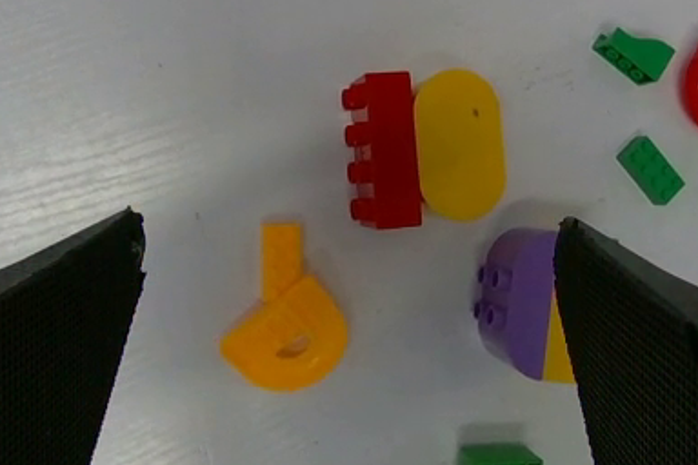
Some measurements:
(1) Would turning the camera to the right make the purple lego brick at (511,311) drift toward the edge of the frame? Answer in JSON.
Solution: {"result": "no"}
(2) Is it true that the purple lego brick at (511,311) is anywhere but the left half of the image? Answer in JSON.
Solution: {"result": "yes"}
